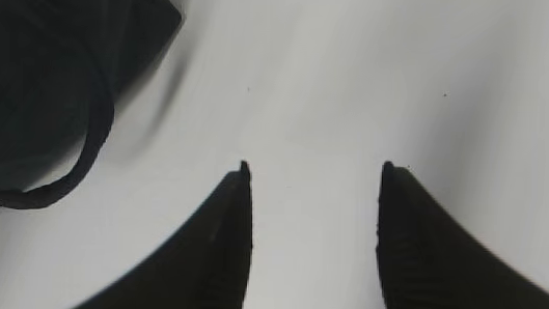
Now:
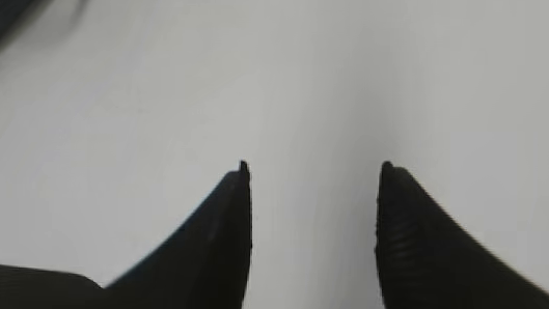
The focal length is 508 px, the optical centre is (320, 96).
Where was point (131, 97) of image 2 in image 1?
hidden
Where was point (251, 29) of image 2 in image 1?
[338, 181]
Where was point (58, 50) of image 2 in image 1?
[129, 167]
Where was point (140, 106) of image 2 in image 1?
hidden
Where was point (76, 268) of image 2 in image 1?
out of view
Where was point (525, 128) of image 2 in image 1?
out of view
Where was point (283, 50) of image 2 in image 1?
[369, 216]
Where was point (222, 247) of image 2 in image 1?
on the gripper
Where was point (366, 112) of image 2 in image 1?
out of view
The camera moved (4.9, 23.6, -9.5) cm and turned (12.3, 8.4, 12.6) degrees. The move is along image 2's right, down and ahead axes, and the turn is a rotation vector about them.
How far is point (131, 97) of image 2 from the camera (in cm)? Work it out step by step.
In image 1: hidden, so can't triangulate
Depth ≈ 47.2 cm
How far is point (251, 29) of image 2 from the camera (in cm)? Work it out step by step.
In image 1: (338, 181)
Lens distortion: small
Corrected for the turn = (338, 181) rotated by (-12.3, -8.4, -12.6) degrees = (294, 301)
Shift in y = 301 - 29 = 272 px
Pixels from centre = 301 - 96 = 205 px
Depth = (focal length · move down - pixels from centre · move ahead) / shift = (508 · 23.6 - 205 · (-9.5)) / 272 = (11988.8 - (-1947.5)) / 272 = 13936.3 / 272 = 51.2 cm
